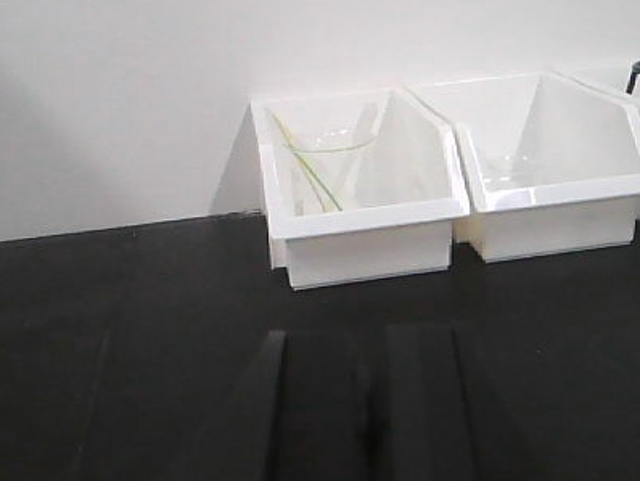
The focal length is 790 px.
(1) Could you estimate how far the point at (447, 69) is from the camera?
Solution: 803 millimeters
(2) Where along the depth axis is the point at (188, 176), counting from the camera?
Solution: 808 millimeters
(3) Which of the point at (145, 367) or the point at (192, 237) is the shorter distance from the camera?
Solution: the point at (145, 367)
(4) For this image, determine the depth of the point at (26, 473).
Solution: 451 millimeters
